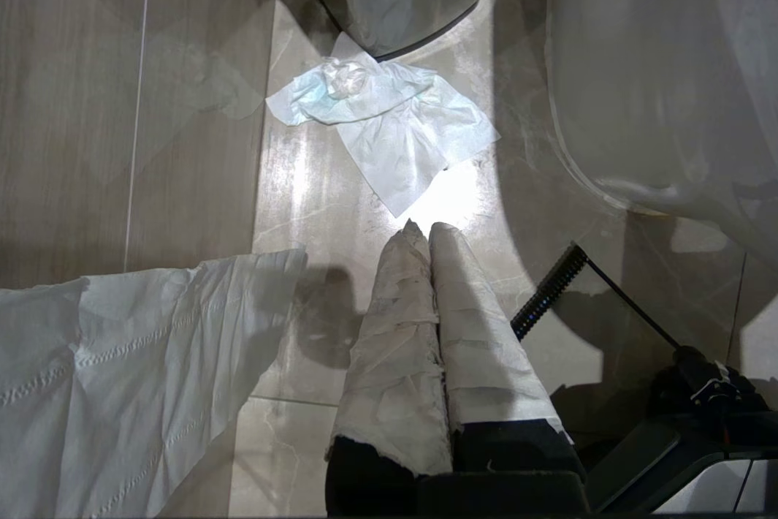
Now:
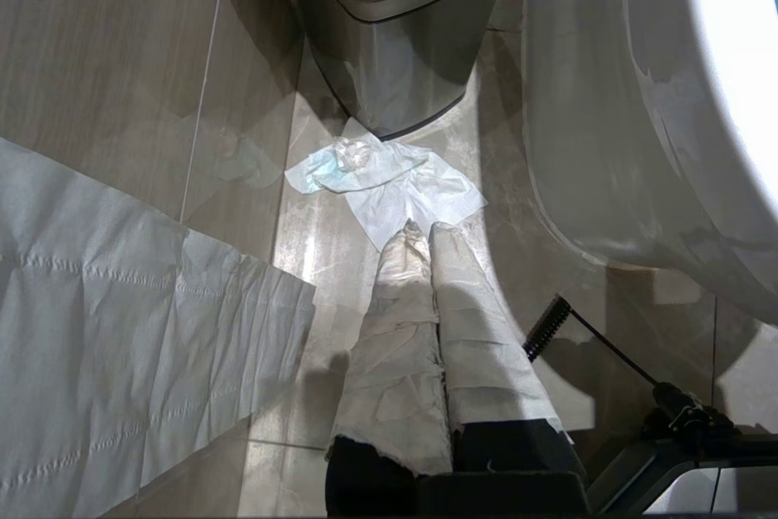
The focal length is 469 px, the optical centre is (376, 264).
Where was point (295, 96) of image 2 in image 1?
[274, 4]
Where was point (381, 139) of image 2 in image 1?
[378, 59]
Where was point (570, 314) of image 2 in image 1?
[585, 264]
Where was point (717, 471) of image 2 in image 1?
[748, 463]
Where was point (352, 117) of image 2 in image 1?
[343, 32]
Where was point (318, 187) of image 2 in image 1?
[306, 118]
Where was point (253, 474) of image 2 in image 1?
[247, 426]
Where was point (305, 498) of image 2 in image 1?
[301, 452]
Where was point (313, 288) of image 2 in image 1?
[302, 250]
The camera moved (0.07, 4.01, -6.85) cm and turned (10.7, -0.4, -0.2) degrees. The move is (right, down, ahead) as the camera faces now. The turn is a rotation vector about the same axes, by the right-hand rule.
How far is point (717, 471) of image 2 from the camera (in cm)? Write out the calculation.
Same point in image 1: (748, 463)
Lens distortion: too large to triangulate
Depth ≈ 37.3 cm
